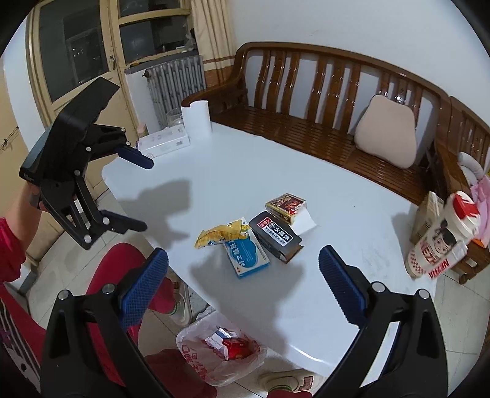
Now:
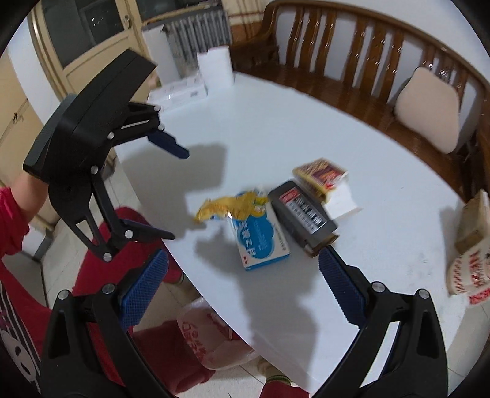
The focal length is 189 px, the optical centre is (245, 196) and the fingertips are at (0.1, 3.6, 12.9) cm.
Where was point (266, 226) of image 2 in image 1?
[250, 244]
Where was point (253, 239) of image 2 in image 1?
[242, 254]
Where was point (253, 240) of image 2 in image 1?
[242, 255]
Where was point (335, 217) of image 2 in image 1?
[299, 234]
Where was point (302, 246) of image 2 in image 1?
[277, 256]
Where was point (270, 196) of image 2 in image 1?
[251, 224]
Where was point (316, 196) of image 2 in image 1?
[284, 220]
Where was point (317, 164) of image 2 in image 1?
[283, 198]
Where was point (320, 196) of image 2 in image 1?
[287, 220]
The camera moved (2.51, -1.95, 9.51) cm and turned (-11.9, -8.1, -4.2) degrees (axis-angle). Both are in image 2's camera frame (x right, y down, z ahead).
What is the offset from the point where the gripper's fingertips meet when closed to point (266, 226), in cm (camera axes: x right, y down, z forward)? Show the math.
Same point in image 1: (250, 244)
Lens distortion: too large to triangulate
Depth ≈ 24.1 cm
Right of the camera = (x − centre x) × depth / focal length = (266 − 245) × 24.1 / 189 = 2.7 cm
Down from the camera = (y − centre y) × depth / focal length = (226 − 196) × 24.1 / 189 = 3.8 cm
From the fingertips = (right, down, depth) − fingertips = (2.7, 3.8, 24.1) − (0.1, 3.6, 12.9) = (2.6, 0.2, 11.2) cm
Between the fingers? no
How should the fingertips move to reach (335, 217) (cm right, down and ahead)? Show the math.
Same point in image 1: (299, 234)
Lens distortion: small
Corrected for the turn = (299, 234) rotated by (11.9, 8.1, 4.2) degrees = (326, 200)
Shift in y = 200 − 217 = -17 px
Pixels from centre = 200 − 196 = 4 px
Depth = (focal length × move down − pixels from centre × move ahead) / shift = (189 × (-1.95) − 4 × 9.51) / (-17) = (-368.55 − 38.04) / (-17) = -406.59 / (-17) = 23.9 cm
Right of the camera ≈ 12.4 cm
Down from the camera ≈ 2.9 cm
From the fingertips = (right, down, depth) − fingertips = (12.4, 2.9, 23.9) − (0.1, 3.6, 12.9) = (12.3, -0.7, 11.0) cm
Between the fingers? no
